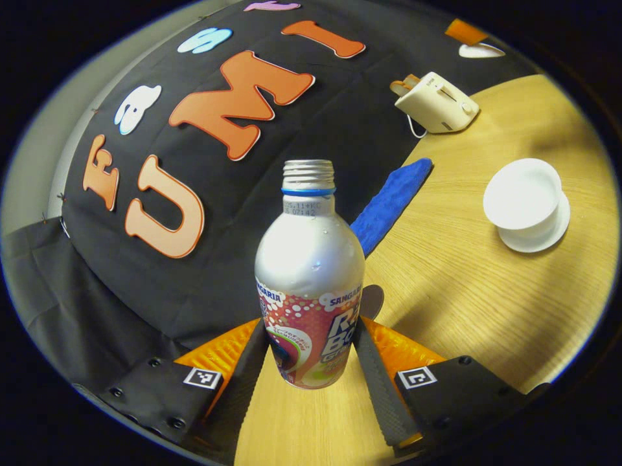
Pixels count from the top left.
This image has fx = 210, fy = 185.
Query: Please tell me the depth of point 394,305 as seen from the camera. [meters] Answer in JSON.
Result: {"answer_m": 0.239}
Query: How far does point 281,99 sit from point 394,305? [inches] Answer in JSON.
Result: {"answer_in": 22.5}
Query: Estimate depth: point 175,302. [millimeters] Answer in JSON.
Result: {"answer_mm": 550}
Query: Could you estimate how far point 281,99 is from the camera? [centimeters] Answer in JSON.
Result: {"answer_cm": 43.6}
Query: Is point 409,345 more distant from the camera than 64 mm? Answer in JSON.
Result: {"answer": true}
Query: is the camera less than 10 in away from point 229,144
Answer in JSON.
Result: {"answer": false}
